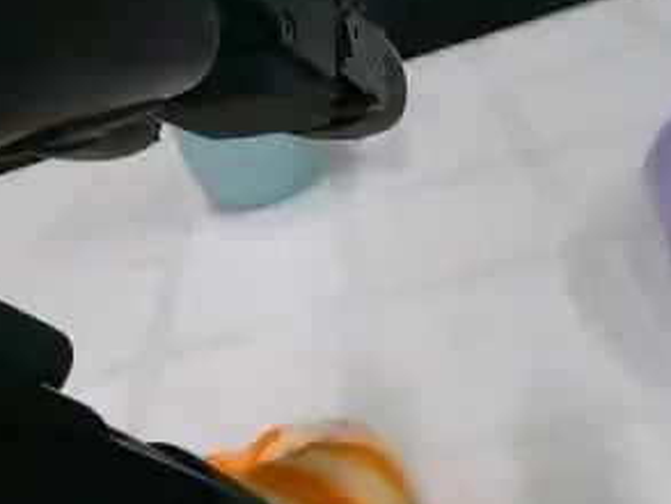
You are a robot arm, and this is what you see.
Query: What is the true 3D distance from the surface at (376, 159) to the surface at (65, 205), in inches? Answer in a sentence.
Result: The straight-line distance between the surface at (376, 159) and the surface at (65, 205) is 8.2 inches.
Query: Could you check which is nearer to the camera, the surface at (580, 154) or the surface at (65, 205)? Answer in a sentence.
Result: When the surface at (580, 154) and the surface at (65, 205) are compared by distance to the camera, the closer is the surface at (580, 154).
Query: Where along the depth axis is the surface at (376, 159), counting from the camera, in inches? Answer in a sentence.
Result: The camera is separated from the surface at (376, 159) by 19.1 inches.
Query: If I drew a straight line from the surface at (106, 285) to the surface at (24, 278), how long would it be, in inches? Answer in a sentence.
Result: The distance of the surface at (106, 285) from the surface at (24, 278) is about 2.7 inches.
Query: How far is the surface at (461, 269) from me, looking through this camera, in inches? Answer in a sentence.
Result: The z-distance from the camera to the surface at (461, 269) is 14.6 inches.
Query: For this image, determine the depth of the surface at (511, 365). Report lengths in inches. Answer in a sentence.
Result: The camera is separated from the surface at (511, 365) by 12.3 inches.
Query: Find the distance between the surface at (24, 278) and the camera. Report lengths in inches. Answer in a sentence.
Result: Seen from the camera, the surface at (24, 278) lies at a depth of 19.2 inches.
